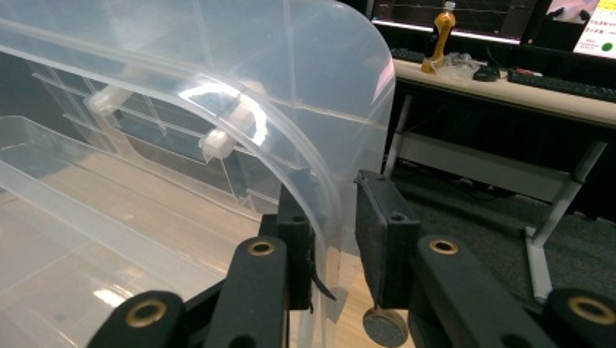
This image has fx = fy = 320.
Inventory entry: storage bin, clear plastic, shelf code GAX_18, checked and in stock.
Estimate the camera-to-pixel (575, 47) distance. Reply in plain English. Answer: Somewhere near 3.8 feet.
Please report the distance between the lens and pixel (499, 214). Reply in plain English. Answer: Around 5.6 feet.
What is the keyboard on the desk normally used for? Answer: Typing on a computer
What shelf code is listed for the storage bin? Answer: The shelf code listed is GAX_18.
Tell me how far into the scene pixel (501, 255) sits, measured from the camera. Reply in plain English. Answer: Its depth is about 4.7 feet.
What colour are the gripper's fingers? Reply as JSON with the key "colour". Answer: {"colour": "black"}
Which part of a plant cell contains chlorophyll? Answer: The chloroplasts
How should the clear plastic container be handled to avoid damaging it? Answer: Grip it gently, without bending the rim
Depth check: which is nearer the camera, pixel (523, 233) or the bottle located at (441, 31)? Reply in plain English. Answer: The bottle located at (441, 31).
